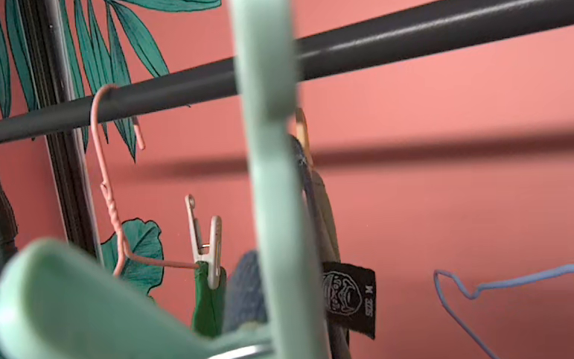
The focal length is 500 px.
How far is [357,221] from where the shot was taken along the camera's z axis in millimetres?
602

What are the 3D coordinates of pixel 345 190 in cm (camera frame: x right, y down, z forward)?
(7.0, 1.3, 60.4)

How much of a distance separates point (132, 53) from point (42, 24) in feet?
0.570

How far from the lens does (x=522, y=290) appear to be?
519mm

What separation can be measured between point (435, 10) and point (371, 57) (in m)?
0.032

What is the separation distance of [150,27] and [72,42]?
174mm

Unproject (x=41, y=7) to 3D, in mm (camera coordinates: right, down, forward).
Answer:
(-390, -252, 788)

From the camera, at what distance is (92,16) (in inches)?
30.41

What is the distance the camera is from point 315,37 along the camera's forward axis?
0.770 ft

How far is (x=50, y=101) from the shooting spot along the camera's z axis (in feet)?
2.598

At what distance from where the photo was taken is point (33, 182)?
30.86 inches

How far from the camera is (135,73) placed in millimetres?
748

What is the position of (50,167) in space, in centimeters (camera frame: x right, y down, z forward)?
(-38.9, -1.7, 81.1)

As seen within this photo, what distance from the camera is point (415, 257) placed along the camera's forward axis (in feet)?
1.878

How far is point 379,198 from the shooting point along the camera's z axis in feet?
1.918

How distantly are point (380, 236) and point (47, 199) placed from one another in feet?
1.787

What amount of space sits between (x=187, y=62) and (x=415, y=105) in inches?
12.69
